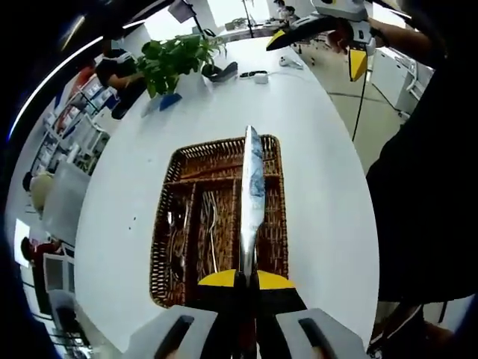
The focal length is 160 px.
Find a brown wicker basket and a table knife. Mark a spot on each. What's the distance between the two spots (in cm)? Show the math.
Brown wicker basket: pixel (221, 144), depth ≈ 33.9 cm
Table knife: pixel (252, 191), depth ≈ 13.1 cm
Gap in the image plane ≈ 12.5 cm
Depth gap = 33.9 − 13.1 = 20.8 cm
Straight-line distance = √(gap in the image plane² + depth gap²) = √(12.5² + 20.8²) = 24.3 cm
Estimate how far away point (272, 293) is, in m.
0.071
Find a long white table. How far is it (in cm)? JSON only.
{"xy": [317, 187], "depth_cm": 29.9}
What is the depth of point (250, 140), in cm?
15.1
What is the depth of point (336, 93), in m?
1.432
